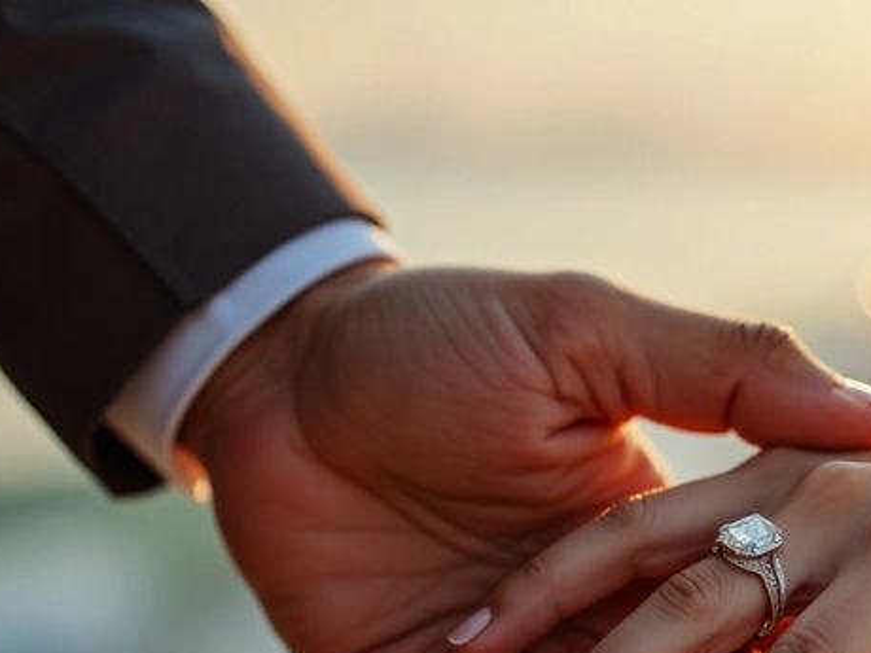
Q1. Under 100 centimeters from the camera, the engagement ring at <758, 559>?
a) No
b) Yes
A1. b) Yes

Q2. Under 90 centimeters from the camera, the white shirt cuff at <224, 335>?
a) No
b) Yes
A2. b) Yes

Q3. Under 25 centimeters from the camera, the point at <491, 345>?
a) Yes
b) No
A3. b) No

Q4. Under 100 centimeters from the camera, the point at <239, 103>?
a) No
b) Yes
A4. b) Yes

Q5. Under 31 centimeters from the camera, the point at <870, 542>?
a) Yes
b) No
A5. b) No

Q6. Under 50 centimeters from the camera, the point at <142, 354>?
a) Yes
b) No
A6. b) No

